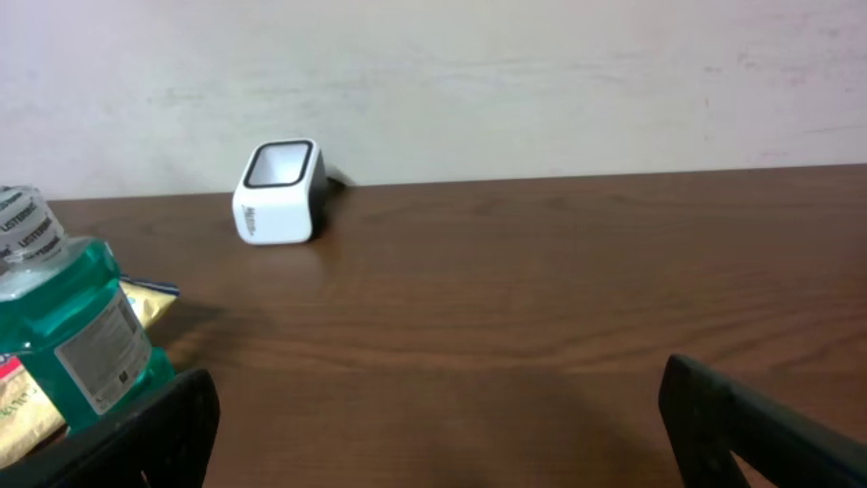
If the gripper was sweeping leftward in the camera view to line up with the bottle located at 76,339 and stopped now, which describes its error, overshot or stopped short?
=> stopped short
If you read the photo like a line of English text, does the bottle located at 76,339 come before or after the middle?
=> before
